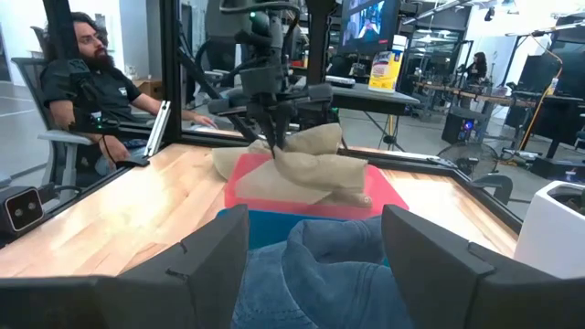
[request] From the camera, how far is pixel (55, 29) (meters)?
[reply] about 0.666 m
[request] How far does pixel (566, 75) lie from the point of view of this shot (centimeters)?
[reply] about 361.4 cm
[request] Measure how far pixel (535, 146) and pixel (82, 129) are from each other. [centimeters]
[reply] about 478.3 cm
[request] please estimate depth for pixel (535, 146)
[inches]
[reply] about 149.0 in
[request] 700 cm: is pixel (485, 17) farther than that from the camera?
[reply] no
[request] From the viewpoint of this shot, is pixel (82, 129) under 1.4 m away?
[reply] yes
